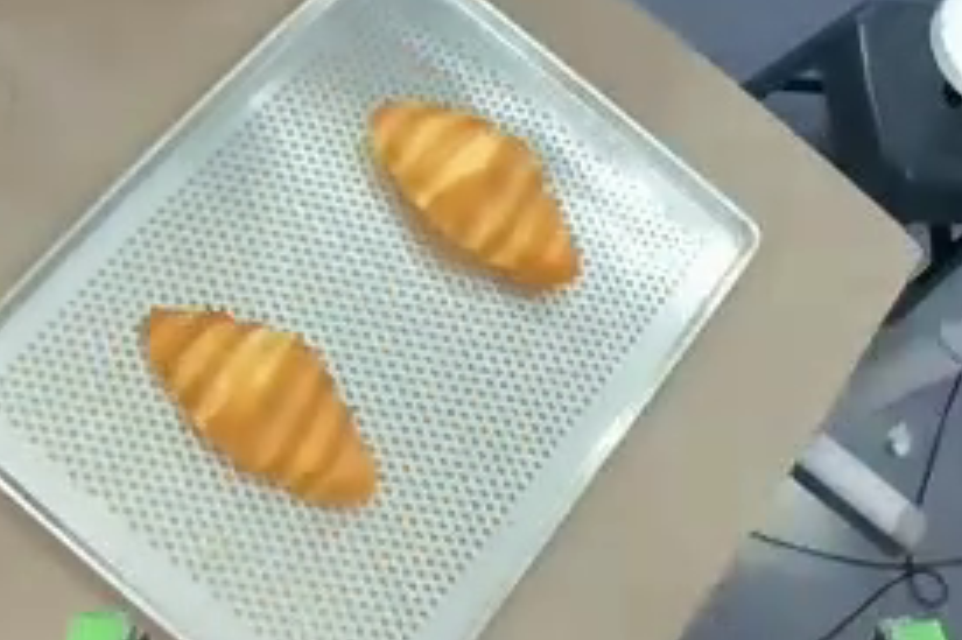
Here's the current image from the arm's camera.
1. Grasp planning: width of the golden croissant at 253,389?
70mm
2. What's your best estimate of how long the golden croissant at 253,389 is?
144mm
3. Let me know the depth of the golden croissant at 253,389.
623mm
